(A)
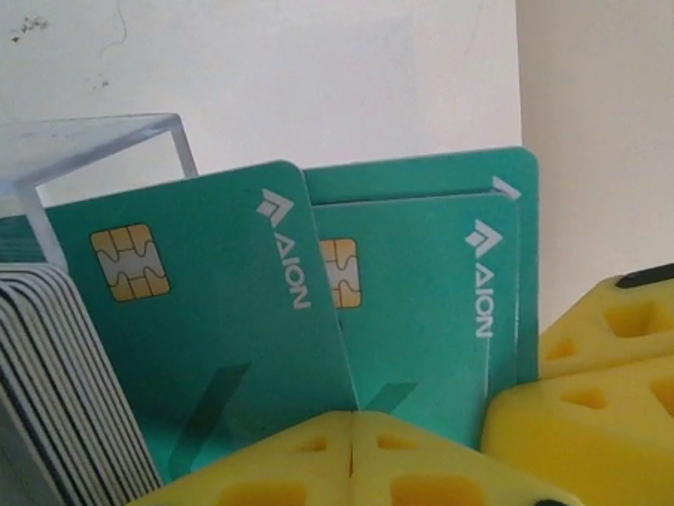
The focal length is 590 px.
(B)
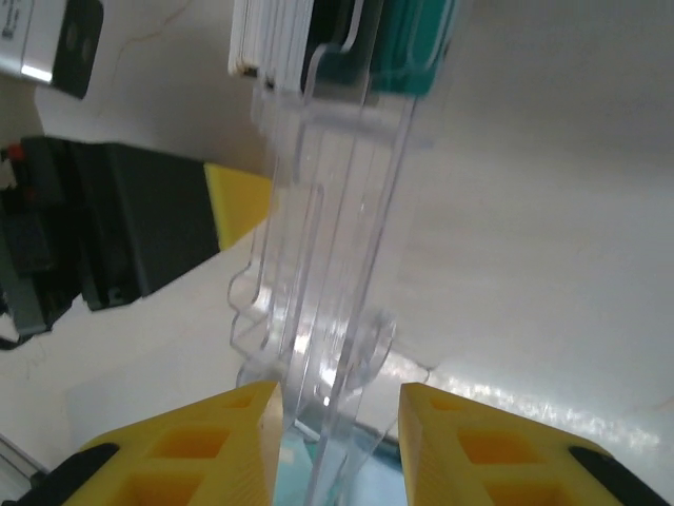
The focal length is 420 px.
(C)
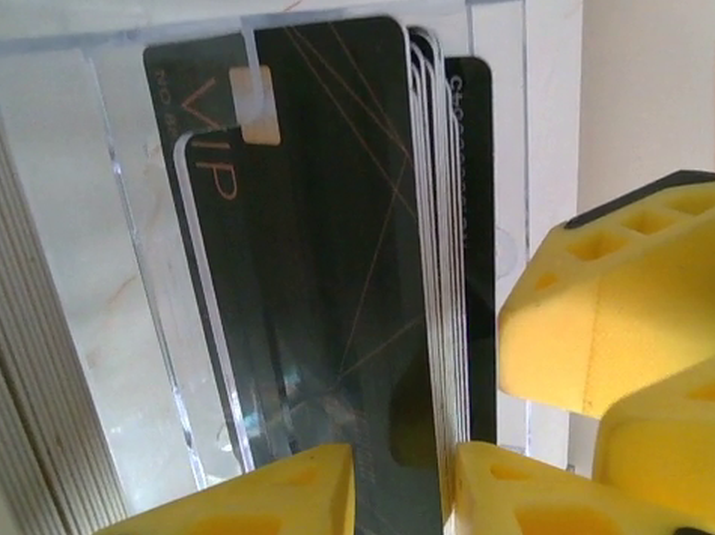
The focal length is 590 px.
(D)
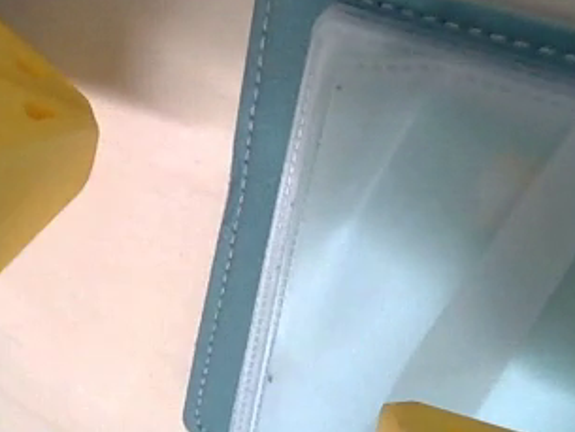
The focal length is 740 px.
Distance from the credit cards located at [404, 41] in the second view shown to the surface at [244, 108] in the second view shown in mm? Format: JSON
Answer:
{"estimate_mm": 115}
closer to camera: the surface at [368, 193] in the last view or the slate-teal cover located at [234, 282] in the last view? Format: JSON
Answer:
{"estimate": "surface at [368, 193] in the last view"}
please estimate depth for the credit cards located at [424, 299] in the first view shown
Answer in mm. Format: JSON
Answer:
{"estimate_mm": 83}
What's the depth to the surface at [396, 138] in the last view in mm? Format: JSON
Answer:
{"estimate_mm": 109}
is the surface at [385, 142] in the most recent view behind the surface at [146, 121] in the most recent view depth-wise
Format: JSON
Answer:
{"estimate": false}
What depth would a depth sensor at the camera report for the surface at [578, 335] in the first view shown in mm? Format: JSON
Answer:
{"estimate_mm": 98}
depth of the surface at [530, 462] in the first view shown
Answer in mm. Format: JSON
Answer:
{"estimate_mm": 84}
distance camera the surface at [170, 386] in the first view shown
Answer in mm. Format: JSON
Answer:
{"estimate_mm": 88}
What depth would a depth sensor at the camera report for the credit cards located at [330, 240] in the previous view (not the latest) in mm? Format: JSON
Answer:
{"estimate_mm": 85}
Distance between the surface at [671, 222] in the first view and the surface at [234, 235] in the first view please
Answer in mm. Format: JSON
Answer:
{"estimate_mm": 519}
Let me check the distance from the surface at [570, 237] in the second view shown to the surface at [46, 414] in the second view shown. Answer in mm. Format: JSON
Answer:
{"estimate_mm": 525}
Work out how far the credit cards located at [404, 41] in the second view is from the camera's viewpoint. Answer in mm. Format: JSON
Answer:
{"estimate_mm": 115}
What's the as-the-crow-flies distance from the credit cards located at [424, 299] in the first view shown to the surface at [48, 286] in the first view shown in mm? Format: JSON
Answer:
{"estimate_mm": 48}
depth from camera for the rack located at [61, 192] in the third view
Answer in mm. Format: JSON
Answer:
{"estimate_mm": 138}
